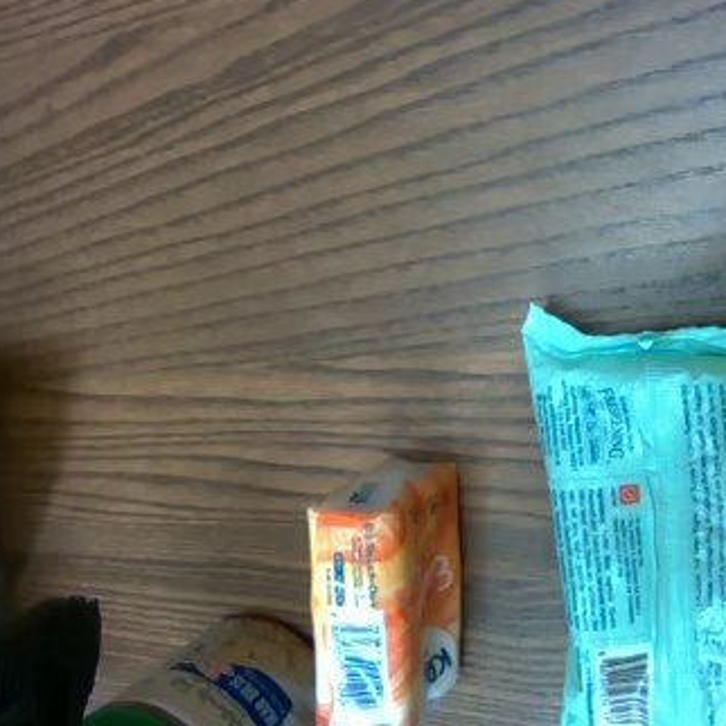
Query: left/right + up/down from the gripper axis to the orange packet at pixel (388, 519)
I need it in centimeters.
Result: left 1.6 cm; down 4.1 cm
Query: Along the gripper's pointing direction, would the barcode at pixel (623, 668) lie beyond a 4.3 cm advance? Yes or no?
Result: yes
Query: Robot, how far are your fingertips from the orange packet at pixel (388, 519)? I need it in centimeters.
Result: 9.3 cm
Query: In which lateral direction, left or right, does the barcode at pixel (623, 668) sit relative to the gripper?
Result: right
